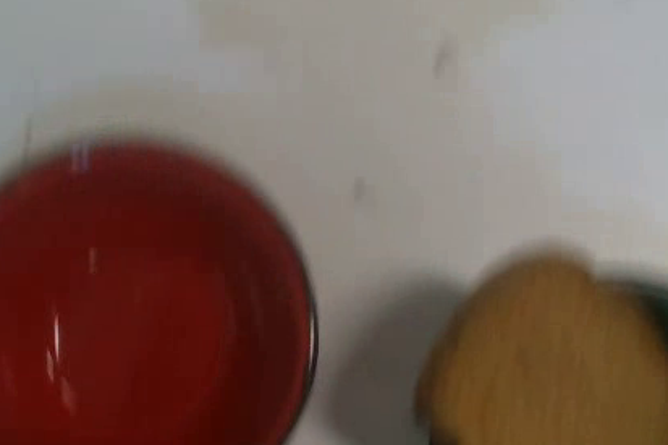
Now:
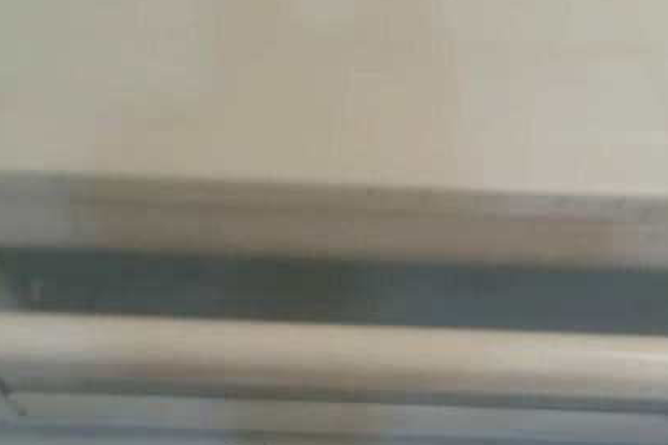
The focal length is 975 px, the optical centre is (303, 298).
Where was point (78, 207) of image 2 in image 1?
out of view
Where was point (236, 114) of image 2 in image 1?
out of view
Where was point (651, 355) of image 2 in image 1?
out of view
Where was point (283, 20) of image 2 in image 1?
out of view
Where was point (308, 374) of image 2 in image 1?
out of view
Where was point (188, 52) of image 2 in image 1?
out of view
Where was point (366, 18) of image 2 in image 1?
out of view
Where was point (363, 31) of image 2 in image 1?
out of view
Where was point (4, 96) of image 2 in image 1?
out of view
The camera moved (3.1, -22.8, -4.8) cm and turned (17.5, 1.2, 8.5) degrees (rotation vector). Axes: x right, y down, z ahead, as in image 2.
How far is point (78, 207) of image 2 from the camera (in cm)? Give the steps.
Match in image 1: out of view, so can't triangulate
Depth by eye ≈ 33.2 cm
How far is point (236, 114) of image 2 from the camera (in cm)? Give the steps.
Match in image 1: out of view, so can't triangulate
Depth by eye ≈ 32.3 cm
